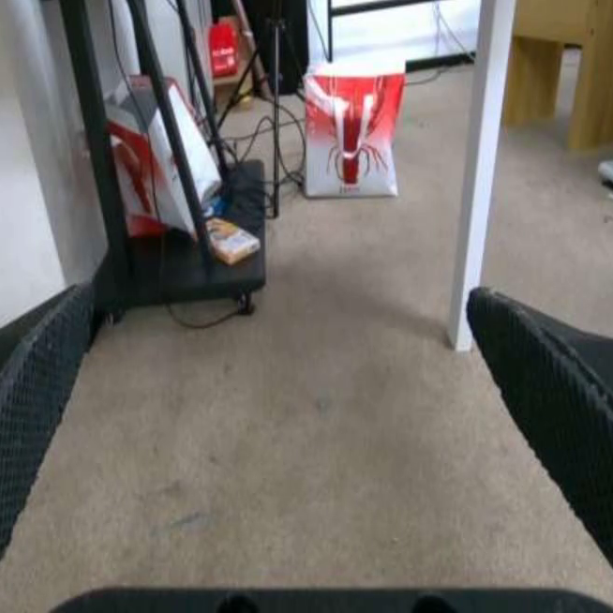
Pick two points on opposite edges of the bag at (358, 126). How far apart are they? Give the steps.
Real size ≈ 26.1 cm
Edge pixels: (306, 126), (395, 126)
Apparent size = 395 - 306 = 89 px
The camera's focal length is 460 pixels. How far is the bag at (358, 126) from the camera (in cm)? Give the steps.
Distance from the camera = focal length × real size / apparent size = 460 × 26.1 / 89 = 134.9 cm
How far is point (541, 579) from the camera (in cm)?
52.9
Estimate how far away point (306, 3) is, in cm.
256.0
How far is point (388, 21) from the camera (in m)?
2.620
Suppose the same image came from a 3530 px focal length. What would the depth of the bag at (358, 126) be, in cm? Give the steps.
Distance from the camera = focal length × real size / apparent size = 3530 × 26.1 / 89 = 1035.2 cm
